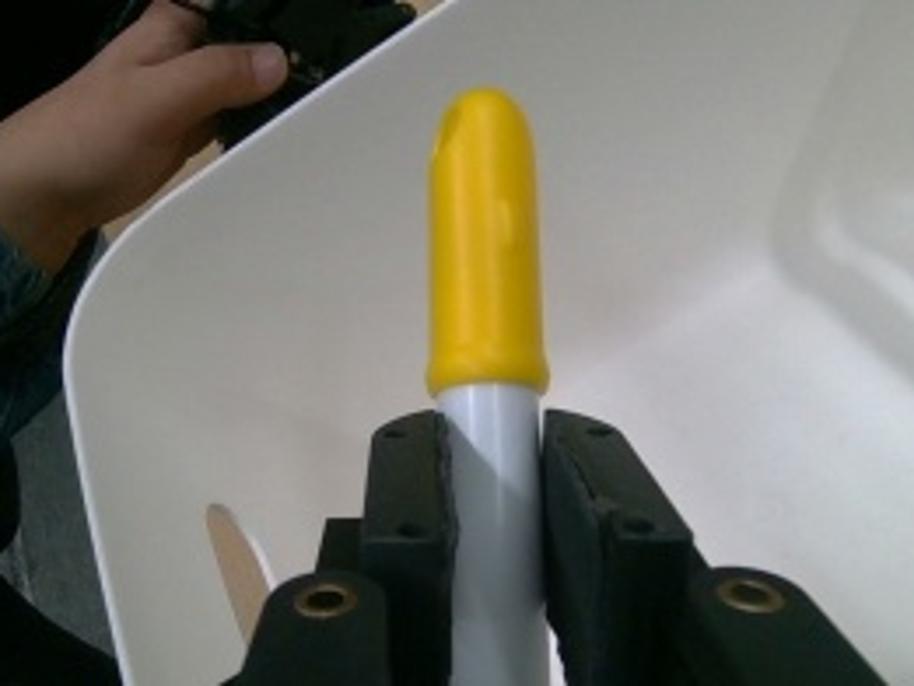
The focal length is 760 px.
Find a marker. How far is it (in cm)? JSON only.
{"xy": [485, 365], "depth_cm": 9.7}
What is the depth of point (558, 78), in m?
0.194
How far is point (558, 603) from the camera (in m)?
0.087
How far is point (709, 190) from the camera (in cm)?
24.5
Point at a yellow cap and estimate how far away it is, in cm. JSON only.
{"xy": [485, 236], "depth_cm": 10.5}
